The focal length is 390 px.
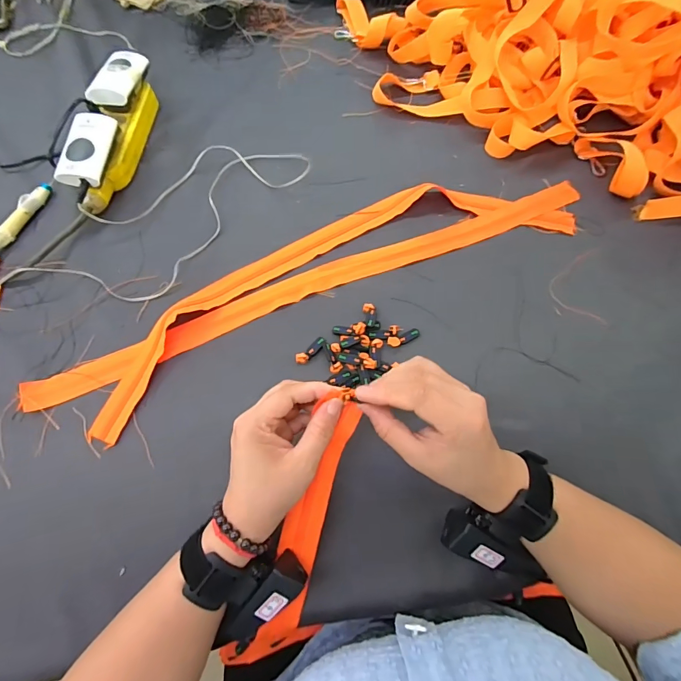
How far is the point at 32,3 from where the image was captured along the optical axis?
655 mm

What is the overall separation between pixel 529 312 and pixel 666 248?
0.19 m

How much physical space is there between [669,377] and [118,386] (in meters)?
0.60

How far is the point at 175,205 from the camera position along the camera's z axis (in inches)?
20.13

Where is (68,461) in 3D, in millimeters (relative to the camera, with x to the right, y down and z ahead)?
(-271, 120, 395)

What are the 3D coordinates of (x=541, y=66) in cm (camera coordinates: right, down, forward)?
(26.9, -36.8, 52.8)

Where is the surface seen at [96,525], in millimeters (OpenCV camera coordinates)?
(-230, 174, 372)

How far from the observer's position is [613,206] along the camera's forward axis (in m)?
0.51

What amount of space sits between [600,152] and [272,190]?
0.43m

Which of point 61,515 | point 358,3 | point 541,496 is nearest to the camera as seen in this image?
point 541,496

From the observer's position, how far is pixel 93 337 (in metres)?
0.45

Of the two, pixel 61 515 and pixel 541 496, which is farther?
pixel 61 515

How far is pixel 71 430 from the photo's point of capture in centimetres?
40.6

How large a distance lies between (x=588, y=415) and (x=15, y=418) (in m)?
0.60

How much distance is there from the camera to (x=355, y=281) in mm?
471

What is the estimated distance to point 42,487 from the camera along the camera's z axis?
386 millimetres

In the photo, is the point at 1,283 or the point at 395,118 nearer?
the point at 1,283

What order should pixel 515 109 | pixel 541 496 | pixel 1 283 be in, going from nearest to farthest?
pixel 541 496, pixel 1 283, pixel 515 109

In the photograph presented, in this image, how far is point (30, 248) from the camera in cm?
49.4

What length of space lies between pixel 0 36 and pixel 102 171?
38.9cm

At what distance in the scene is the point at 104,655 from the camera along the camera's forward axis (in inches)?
11.36

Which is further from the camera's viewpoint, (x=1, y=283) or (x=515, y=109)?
(x=515, y=109)

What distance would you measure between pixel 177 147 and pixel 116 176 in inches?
3.78
